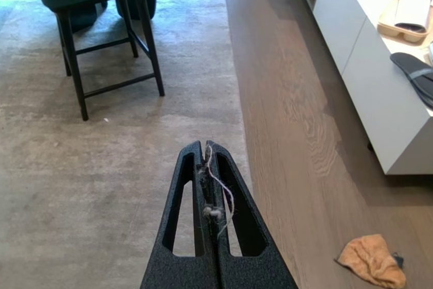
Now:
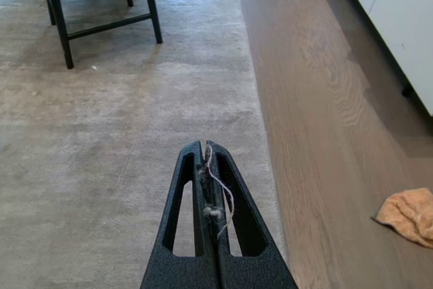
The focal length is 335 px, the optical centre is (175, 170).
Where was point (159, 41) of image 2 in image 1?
[161, 94]
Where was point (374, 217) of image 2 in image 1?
[336, 259]
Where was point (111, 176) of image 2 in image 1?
[124, 223]
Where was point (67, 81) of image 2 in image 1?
[83, 133]
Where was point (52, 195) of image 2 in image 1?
[76, 239]
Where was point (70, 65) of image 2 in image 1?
[85, 117]
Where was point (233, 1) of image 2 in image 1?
[226, 52]
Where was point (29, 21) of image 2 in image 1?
[47, 72]
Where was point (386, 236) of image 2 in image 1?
[345, 275]
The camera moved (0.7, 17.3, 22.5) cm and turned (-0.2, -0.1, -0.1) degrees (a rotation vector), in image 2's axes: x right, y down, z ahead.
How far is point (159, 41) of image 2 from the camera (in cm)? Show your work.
In image 1: (161, 94)
Lens distortion: small
Without the rotation = (161, 94) rotated by (0.2, 0.1, 0.1) degrees = (162, 93)
Shift in y = 93 − 41 = 52 px
Pixels from centre = 93 − 170 = -77 px
Depth = (focal length × move down − pixels from centre × move ahead) / shift = (335 × 17.3 − (-77) × 22.5) / 52 = (5795.5 − (-1732.5)) / 52 = 7528 / 52 = 144.8 cm
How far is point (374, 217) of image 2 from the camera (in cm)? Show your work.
In image 1: (336, 259)
Lens distortion: small
Without the rotation = (336, 259) rotated by (0.2, 0.1, 0.1) degrees = (336, 258)
Shift in y = 258 − 217 = 41 px
Pixels from centre = 258 − 170 = 88 px
Depth = (focal length × move down − pixels from centre × move ahead) / shift = (335 × 17.3 − 88 × 22.5) / 41 = (5795.5 − 1980) / 41 = 3815.5 / 41 = 93.1 cm
